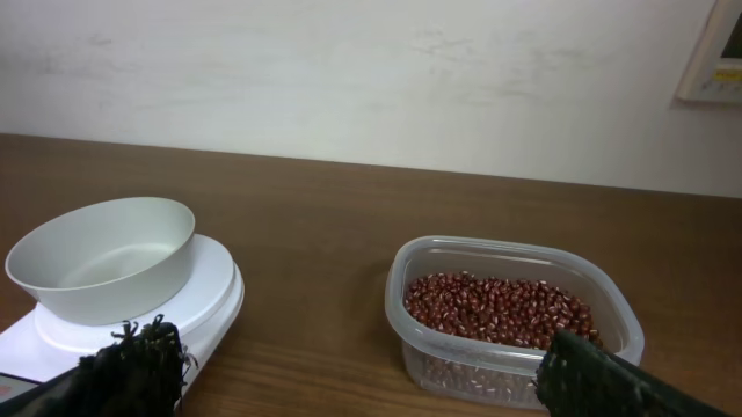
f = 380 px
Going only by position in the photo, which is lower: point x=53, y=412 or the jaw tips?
point x=53, y=412
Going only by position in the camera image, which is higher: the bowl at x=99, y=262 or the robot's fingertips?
the bowl at x=99, y=262
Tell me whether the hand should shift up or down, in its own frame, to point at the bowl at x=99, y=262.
down
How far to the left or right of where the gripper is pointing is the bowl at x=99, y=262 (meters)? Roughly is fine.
left 0.23 m
